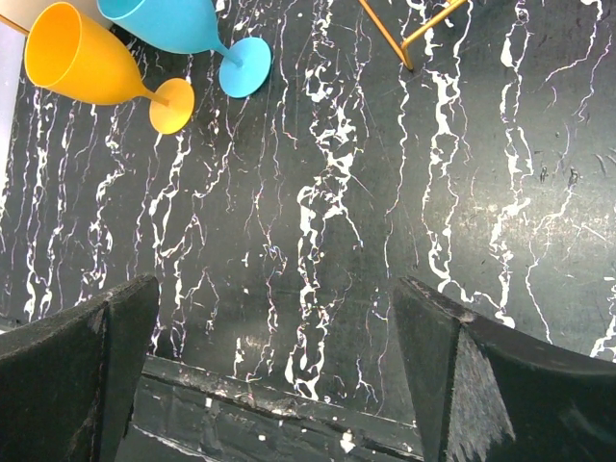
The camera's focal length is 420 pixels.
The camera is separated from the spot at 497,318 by 13.9 in.
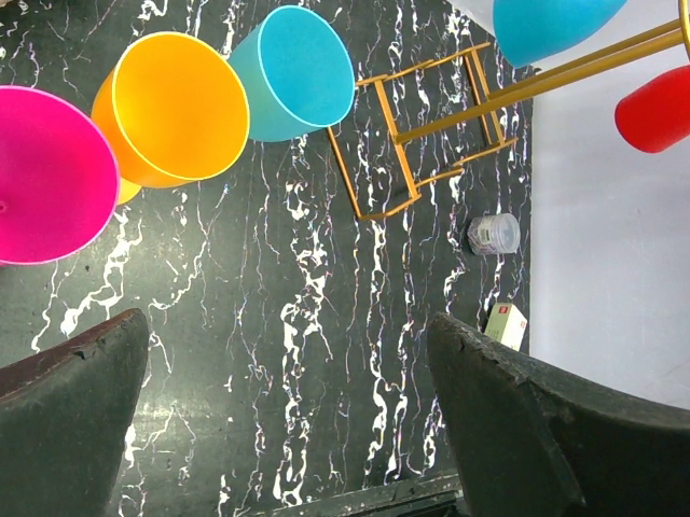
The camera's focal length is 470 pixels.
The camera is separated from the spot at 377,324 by 23.4 in.
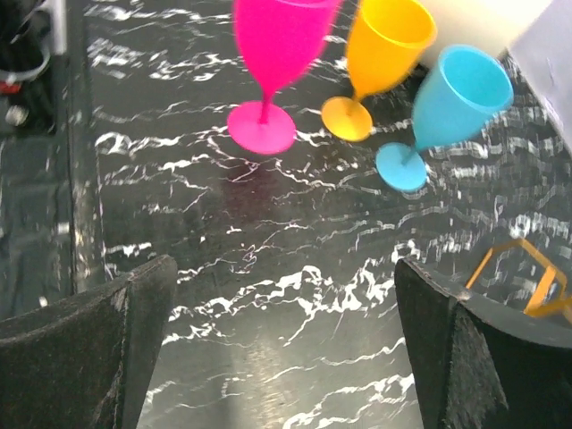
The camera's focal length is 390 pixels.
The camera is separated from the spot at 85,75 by 19.2 in.
